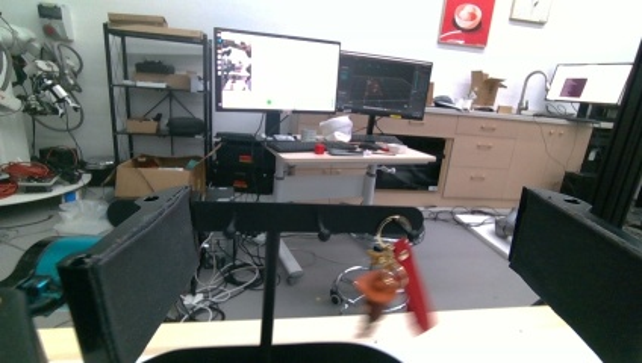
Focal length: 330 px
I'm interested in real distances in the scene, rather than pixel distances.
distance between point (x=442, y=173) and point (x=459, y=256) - 3.0 ft.
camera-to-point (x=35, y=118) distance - 8.5 ft.
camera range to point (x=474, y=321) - 1.5 ft.
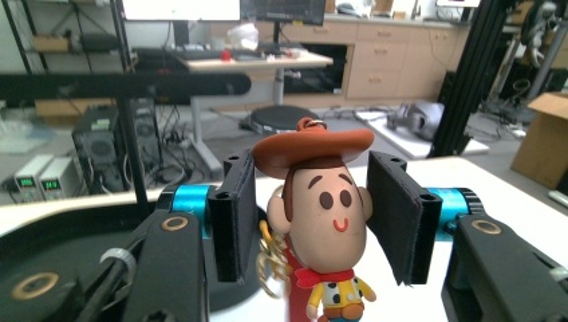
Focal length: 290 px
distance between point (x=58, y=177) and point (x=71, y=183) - 0.4 ft.
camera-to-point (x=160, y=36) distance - 8.8 ft.
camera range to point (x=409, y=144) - 7.0 ft.
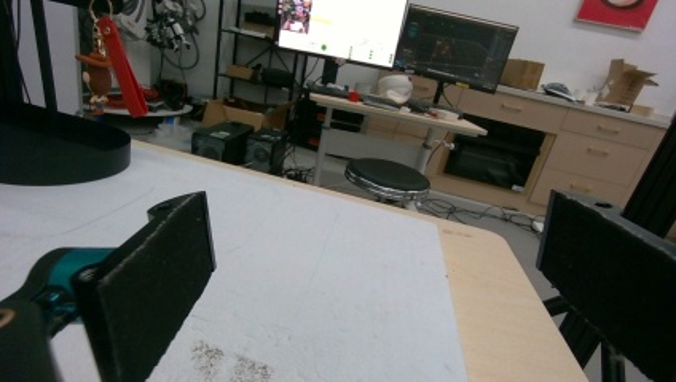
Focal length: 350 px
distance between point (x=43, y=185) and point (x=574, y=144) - 9.0 ft.
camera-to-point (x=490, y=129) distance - 8.1 ft.
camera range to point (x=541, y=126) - 7.6 ft.
